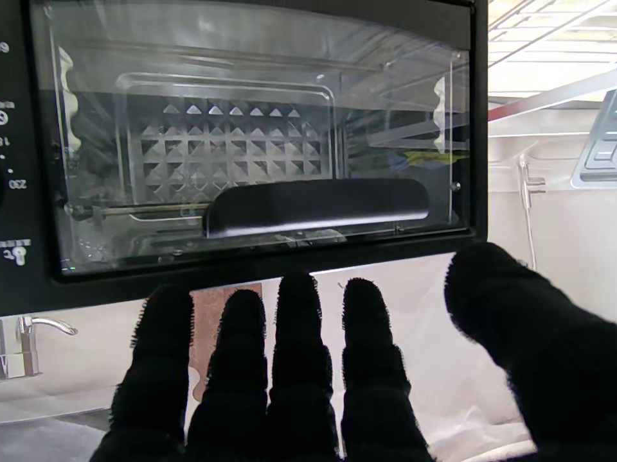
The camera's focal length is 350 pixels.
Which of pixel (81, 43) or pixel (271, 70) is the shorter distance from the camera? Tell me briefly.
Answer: Looks like pixel (81, 43).
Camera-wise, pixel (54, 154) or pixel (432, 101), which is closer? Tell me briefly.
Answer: Pixel (54, 154) is nearer.
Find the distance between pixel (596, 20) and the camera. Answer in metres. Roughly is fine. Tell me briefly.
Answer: The camera is 0.30 m from pixel (596, 20).
